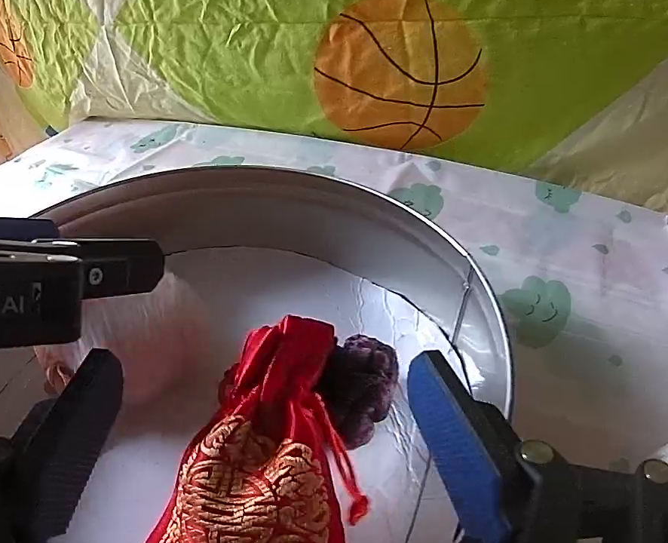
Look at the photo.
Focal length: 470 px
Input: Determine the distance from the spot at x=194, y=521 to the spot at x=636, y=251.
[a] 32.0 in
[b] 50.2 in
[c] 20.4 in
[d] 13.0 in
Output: [d] 13.0 in
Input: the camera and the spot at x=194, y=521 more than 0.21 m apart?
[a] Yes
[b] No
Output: [b] No
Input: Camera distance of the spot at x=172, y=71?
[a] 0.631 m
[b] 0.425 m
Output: [b] 0.425 m
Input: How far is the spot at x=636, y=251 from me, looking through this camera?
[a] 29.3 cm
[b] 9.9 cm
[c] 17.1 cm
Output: [a] 29.3 cm
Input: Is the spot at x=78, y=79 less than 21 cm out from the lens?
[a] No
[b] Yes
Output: [a] No
